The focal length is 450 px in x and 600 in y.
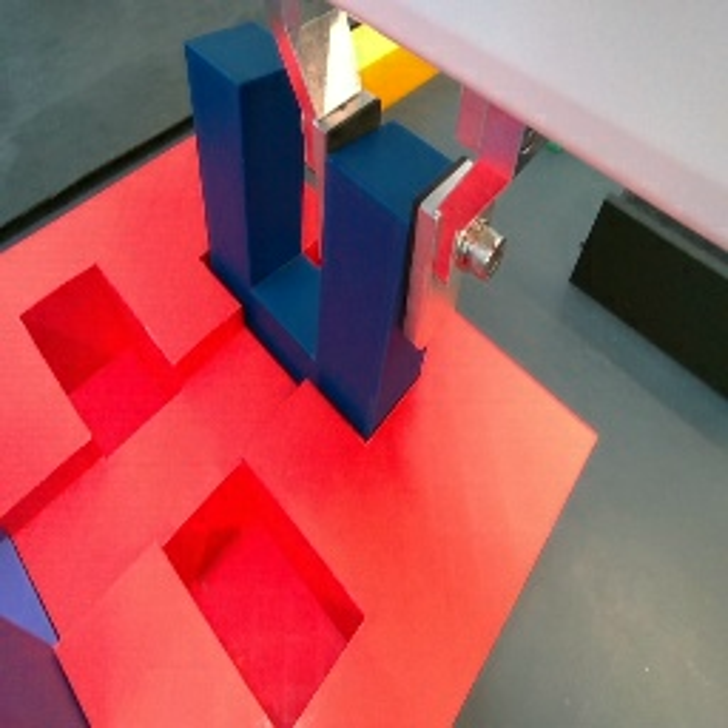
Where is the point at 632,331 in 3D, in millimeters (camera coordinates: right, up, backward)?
(167, 16, -265)

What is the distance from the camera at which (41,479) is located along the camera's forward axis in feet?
0.494

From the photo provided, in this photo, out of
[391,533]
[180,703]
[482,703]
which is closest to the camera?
[180,703]

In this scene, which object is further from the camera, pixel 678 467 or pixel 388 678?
pixel 678 467

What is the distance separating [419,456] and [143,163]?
0.898 ft

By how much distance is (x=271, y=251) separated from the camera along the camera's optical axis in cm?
19.1

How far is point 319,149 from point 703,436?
0.233 m

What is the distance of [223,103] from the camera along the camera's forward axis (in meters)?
0.153

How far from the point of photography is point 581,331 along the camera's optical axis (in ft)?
0.865

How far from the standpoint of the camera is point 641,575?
7.78 inches

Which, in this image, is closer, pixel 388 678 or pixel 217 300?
pixel 388 678

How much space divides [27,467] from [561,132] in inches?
6.93

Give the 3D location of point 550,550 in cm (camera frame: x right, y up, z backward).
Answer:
(8.9, -6.3, -20.2)

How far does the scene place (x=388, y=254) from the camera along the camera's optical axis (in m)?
0.124

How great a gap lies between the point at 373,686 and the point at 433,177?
0.111 m

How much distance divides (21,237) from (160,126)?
4.28 inches

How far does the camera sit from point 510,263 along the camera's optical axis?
0.288 metres

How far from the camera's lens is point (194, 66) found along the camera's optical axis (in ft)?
0.512

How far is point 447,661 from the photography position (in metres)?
0.130

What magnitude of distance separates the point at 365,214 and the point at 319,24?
0.132 ft

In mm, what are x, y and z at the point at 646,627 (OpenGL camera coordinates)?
(124, -83, -188)

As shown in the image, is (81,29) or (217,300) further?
(81,29)

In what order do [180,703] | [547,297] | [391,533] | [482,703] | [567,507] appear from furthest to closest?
[547,297] → [567,507] → [482,703] → [391,533] → [180,703]
